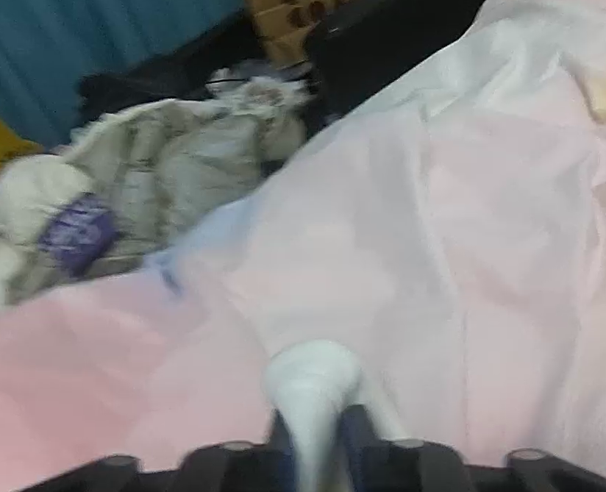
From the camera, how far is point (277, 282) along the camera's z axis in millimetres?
260

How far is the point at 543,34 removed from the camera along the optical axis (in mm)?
385

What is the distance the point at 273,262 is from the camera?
0.900 feet

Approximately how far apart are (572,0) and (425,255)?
13.84 inches

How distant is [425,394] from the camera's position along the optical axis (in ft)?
0.612

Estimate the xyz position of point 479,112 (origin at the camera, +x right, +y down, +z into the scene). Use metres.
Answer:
(0.107, -0.083, 0.317)

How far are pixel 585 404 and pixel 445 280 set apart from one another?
0.081 metres

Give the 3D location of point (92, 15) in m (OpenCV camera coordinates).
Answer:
(-0.520, -0.579, 1.207)

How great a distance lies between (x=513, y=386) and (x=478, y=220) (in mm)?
87

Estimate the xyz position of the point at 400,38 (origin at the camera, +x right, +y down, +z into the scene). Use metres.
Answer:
(0.140, -0.307, 0.759)

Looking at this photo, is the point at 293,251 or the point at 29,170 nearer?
the point at 293,251

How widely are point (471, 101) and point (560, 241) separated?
0.146 meters

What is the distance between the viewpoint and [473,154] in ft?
0.920

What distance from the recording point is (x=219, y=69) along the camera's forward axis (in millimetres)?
1297

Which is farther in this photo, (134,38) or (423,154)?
(134,38)

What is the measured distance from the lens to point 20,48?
44.22 inches

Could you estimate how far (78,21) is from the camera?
1.197 meters

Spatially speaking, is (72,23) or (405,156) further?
(72,23)

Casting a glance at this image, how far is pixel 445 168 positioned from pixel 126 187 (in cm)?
58.8

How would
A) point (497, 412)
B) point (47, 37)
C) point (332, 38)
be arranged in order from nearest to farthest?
point (497, 412), point (332, 38), point (47, 37)

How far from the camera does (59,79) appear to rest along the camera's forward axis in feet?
3.892

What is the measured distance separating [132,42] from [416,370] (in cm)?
127.3

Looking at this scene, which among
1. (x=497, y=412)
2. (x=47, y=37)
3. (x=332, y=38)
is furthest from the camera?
(x=47, y=37)
